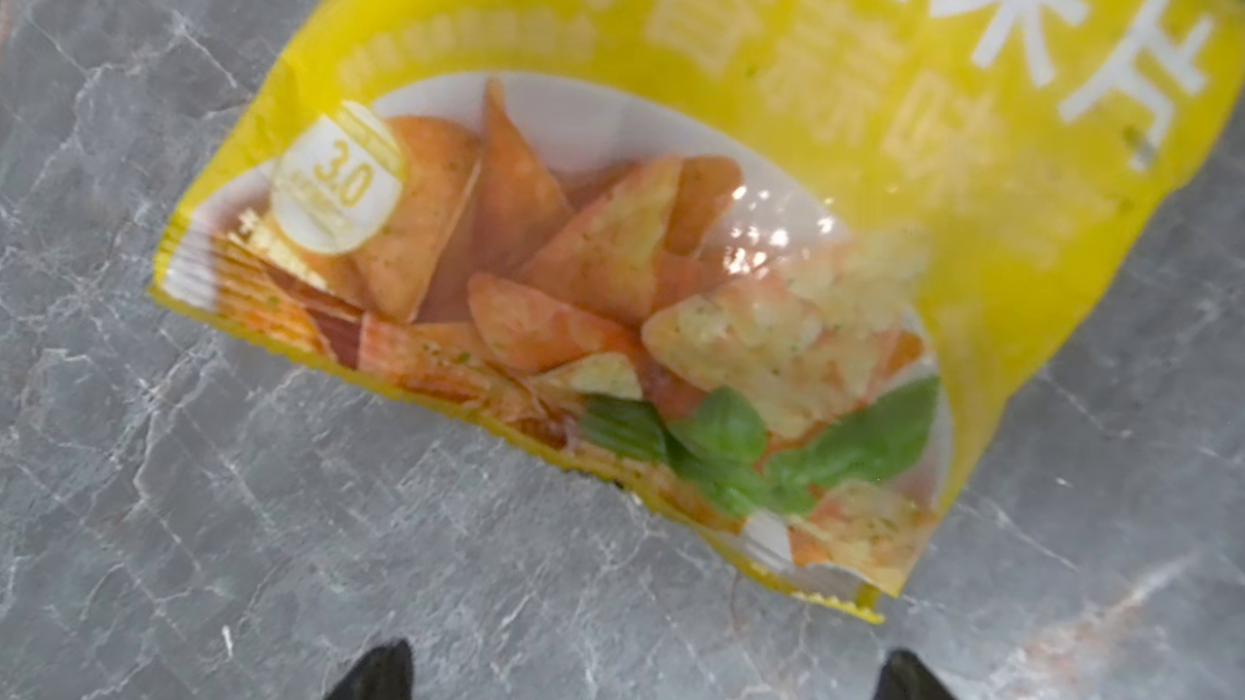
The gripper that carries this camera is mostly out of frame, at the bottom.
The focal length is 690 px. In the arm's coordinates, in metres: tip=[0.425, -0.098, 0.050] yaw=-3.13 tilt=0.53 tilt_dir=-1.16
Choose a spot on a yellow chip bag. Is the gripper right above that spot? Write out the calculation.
Yellow chip bag: pixel (742, 102)
Going straight down, the gripper lands at: (681, 569)
Offset right in the image ≈ 0.017 m
Offset up in the image ≈ 0.070 m
Image right, in the arm's axes = (cos(yaw), sin(yaw)) = (cos(-3.13), sin(-3.13)) = (-1.000, -0.012)
Image up, in the arm's axes = (-sin(yaw), cos(yaw)) = (0.012, -1.000)
Move = offset right × image right + offset up × image up = 0.017 × (-1.000, -0.012) + 0.070 × (0.012, -1.000) = (-0.016, -0.070) m
Goal = tip + move = (0.425, -0.098) + (-0.016, -0.070) = (0.409, -0.168) m
Distance to move = √((-0.016)² + (-0.070)²) = 0.072 m
Lined up (within 0.02 m)? 0.072 ≥ 0.02, so no
